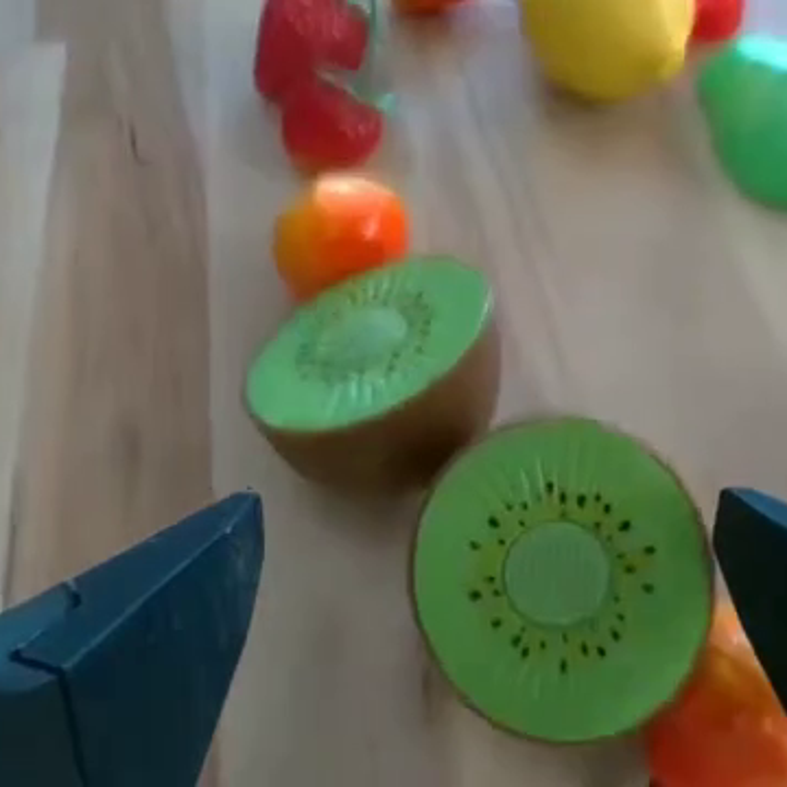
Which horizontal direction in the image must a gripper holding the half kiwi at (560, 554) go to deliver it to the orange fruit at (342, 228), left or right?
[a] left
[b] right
[a] left
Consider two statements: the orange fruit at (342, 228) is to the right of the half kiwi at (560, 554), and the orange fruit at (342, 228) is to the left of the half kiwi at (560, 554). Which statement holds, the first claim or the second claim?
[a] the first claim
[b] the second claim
[b] the second claim
